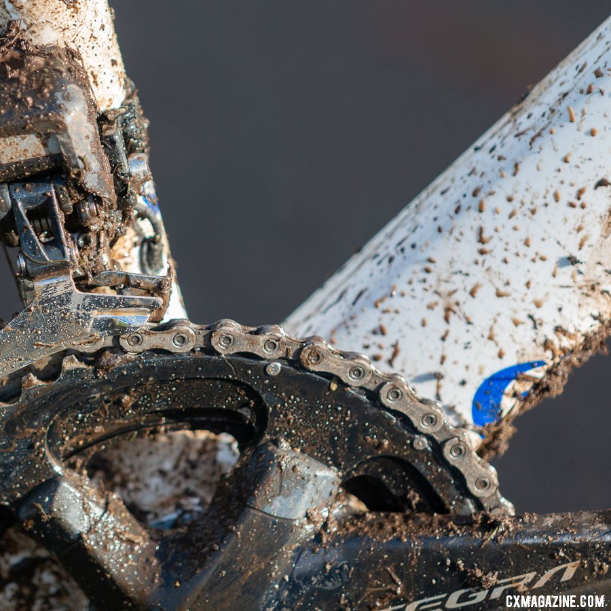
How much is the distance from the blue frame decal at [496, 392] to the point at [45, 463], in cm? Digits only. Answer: 14.3
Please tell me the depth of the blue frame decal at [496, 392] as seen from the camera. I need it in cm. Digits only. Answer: 41.9
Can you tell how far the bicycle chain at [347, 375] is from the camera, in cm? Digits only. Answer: 36.7
